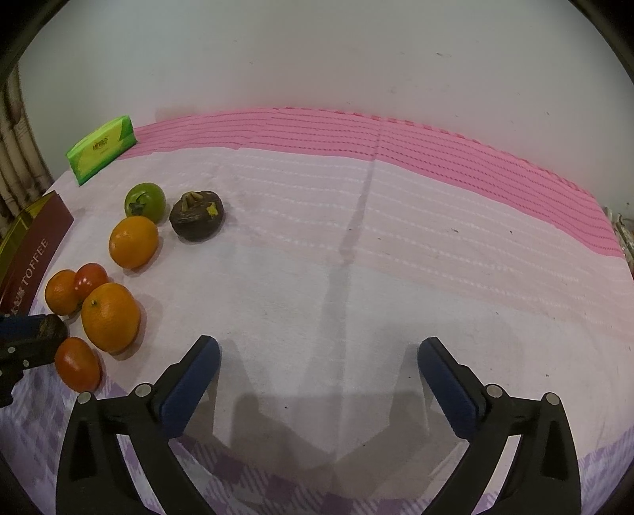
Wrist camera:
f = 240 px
Quick one: depth of the fruit group @ (111, 317)?
approx. 3.6 inches
distance camera the pink mat @ (396, 142)
approx. 9.8 inches
How far away does point (289, 341) sit from the point where this was shot?
approx. 4.6 inches
Compute the depth of point (332, 134) in camera coordinates.
approx. 10.1 inches
